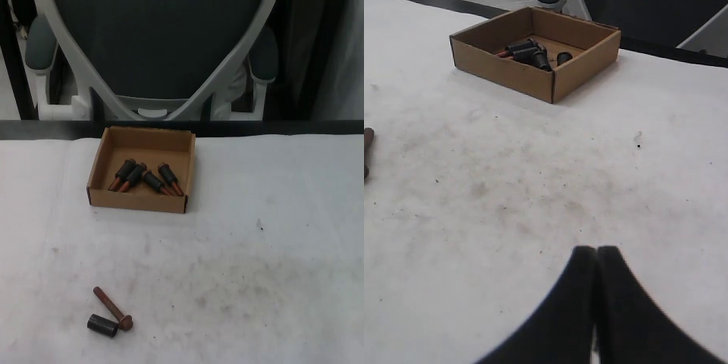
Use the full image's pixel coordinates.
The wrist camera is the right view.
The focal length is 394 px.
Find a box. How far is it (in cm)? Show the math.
Position in the image: (581, 66)
Endpoints: (460, 31), (601, 70)
Size in the image = √((601 − 460)² + (70 − 31)²) = 146 px
Physical size ≈ 17.8 cm
Distance = focal length × physical size ÷ size in the image = 394 × 17.8 ÷ 146 = 48.0 cm
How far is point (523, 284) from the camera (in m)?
0.263
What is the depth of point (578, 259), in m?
0.105
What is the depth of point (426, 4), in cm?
66.9
